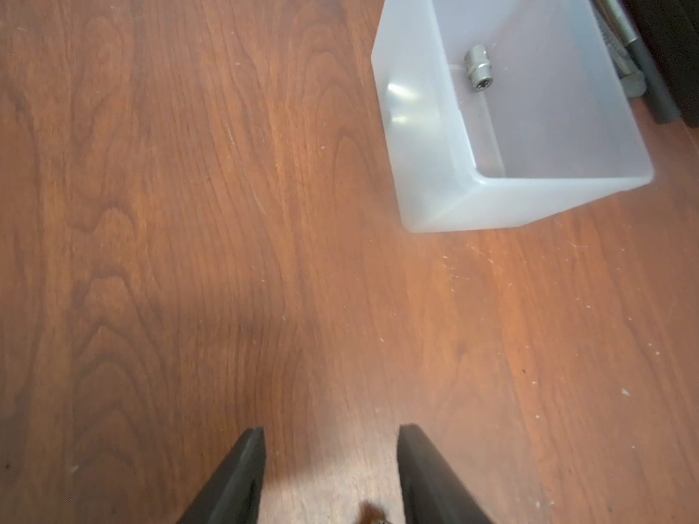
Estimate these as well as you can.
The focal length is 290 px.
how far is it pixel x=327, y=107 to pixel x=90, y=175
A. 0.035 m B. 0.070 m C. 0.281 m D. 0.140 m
D.
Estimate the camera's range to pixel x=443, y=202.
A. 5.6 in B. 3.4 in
A.
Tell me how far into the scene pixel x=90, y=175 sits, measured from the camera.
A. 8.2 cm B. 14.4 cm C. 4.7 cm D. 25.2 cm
B.
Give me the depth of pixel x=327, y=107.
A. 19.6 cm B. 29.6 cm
A.
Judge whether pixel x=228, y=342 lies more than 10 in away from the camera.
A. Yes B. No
B.
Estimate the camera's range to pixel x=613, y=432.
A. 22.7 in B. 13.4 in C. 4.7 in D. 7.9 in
D.
